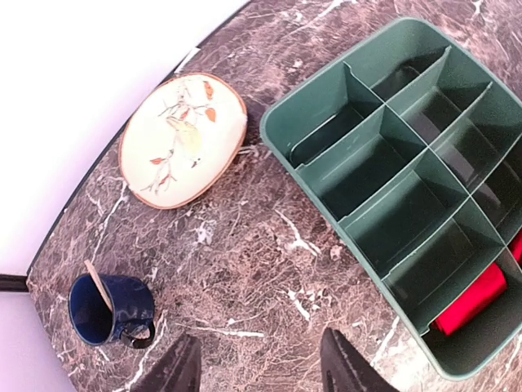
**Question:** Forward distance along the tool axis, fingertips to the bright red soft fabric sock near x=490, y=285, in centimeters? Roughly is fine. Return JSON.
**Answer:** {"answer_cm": 8}

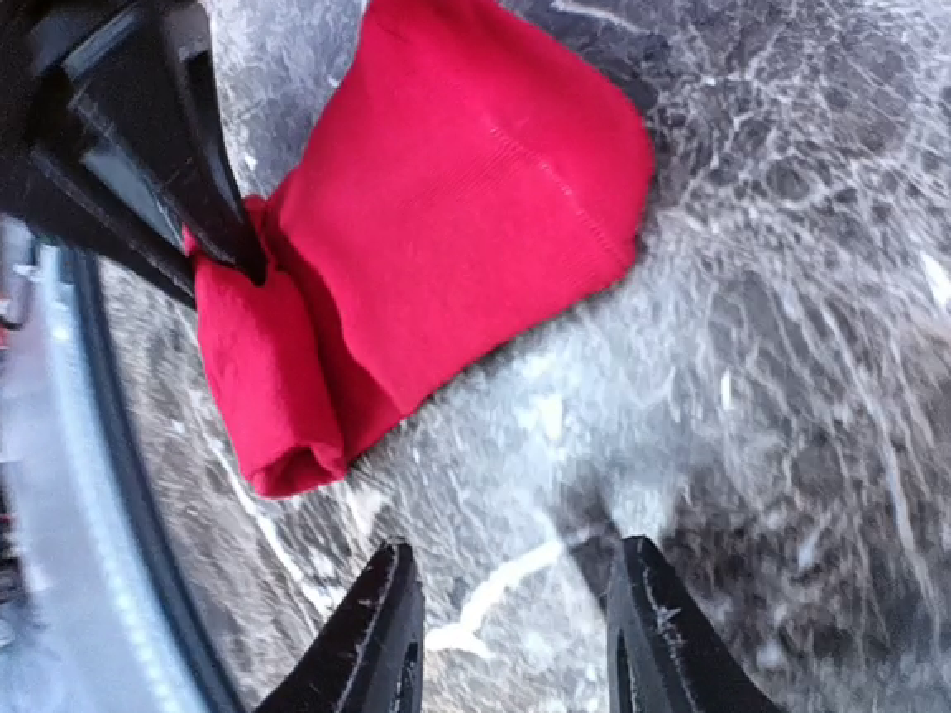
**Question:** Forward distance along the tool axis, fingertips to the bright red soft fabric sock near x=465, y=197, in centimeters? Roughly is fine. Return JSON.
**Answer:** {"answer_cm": 5}

